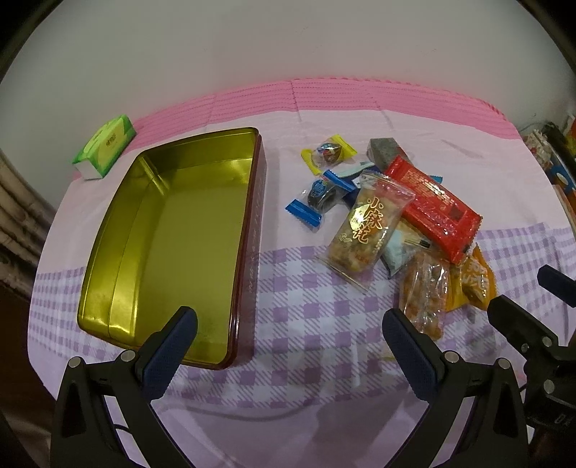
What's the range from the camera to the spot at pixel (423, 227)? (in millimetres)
176 mm.
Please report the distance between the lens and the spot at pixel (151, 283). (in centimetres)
18.6 cm.
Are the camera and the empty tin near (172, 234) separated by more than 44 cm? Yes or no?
No.
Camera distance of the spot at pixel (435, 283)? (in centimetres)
15.5 cm.
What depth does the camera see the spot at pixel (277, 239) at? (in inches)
8.3 in.
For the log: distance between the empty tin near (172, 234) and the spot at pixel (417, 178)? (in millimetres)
262 mm.
